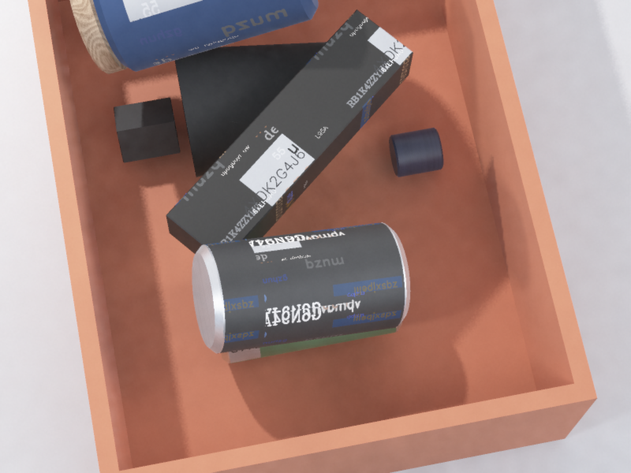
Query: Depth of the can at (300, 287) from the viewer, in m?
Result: 0.917 m
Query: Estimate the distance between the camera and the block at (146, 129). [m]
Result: 1.076 m
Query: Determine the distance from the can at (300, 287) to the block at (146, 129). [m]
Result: 0.218 m
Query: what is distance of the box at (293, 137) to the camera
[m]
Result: 0.992 m
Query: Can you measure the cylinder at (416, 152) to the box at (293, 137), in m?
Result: 0.122 m
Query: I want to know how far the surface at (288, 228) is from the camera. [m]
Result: 1.092 m
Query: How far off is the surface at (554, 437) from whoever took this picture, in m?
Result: 1.036 m
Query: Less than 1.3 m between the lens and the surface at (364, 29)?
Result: Yes
